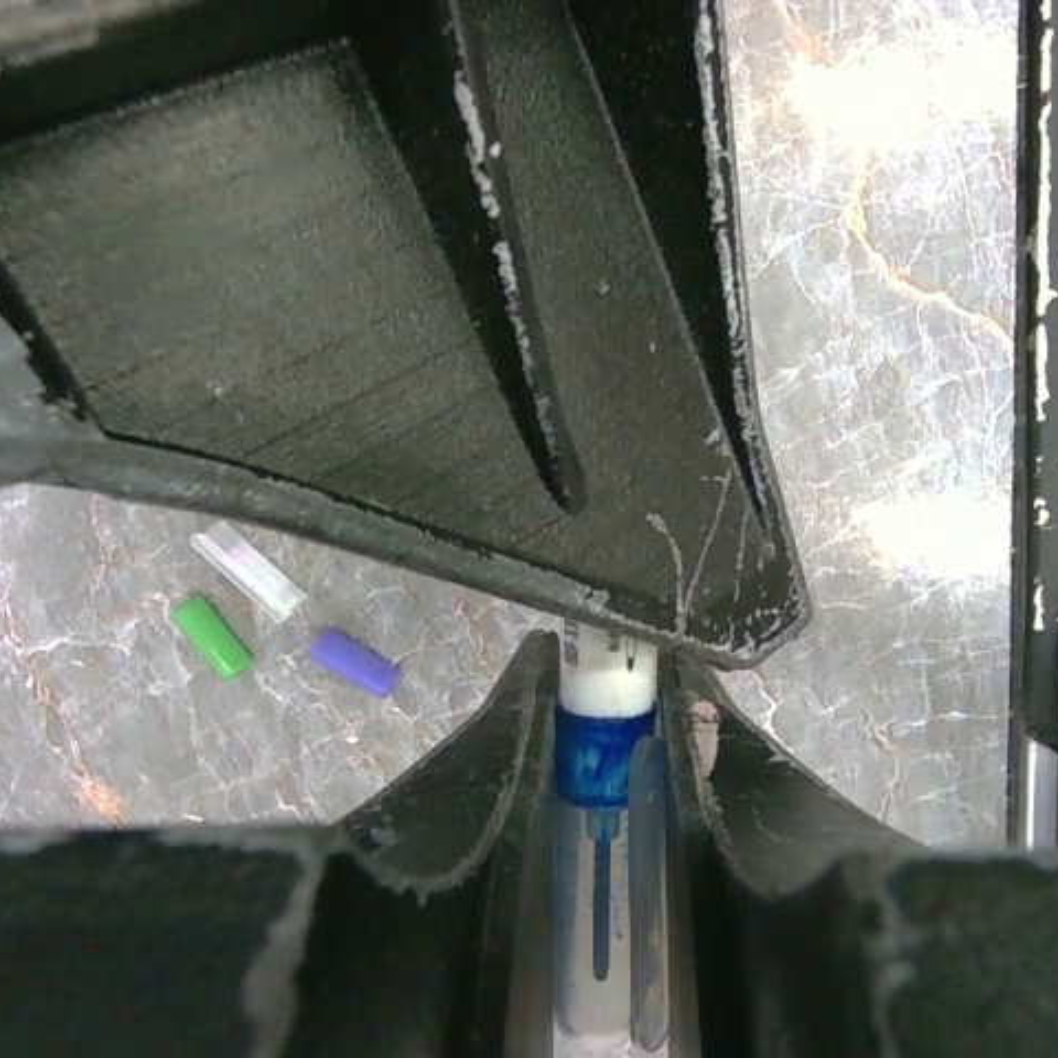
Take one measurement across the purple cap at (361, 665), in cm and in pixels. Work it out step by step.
Physical size ≈ 3.1 cm
Endpoints: (318, 640), (393, 685)
Apparent size = sqrt((393 - 318)^2 + (685 - 640)^2) = 87 px
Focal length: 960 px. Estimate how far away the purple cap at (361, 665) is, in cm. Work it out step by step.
Depth = focal length * physical size / apparent size = 960 * 3.1 / 87 = 34.2 cm
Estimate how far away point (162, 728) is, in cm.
35.0
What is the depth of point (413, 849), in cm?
7.0
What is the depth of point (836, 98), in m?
0.29
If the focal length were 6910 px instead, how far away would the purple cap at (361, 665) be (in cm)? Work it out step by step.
Depth = focal length * physical size / apparent size = 6910 * 3.1 / 87 = 246.2 cm
